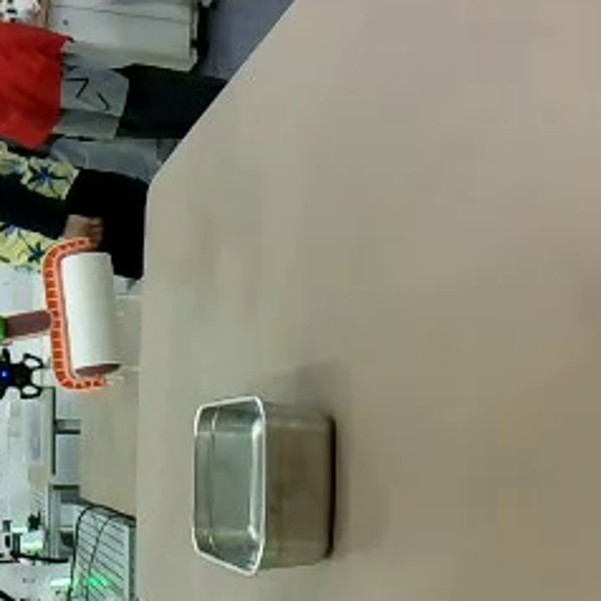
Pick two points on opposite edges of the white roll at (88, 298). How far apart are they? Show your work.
Physical span ≈ 10.6 cm
Opposite edges: (84, 253), (95, 374)
Apparent span = √((95 − 84)² + (374 − 253)²) = 121 px
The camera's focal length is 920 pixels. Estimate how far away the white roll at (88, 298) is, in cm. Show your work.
Distance = focal length × physical span ÷ apparent span = 920 × 10.6 ÷ 121 = 80.6 cm
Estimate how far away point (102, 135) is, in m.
3.24
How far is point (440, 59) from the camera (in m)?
0.51
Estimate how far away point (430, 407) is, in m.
0.52
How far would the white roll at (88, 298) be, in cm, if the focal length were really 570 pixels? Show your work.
Distance = focal length × physical span ÷ apparent span = 570 × 10.6 ÷ 121 = 49.9 cm
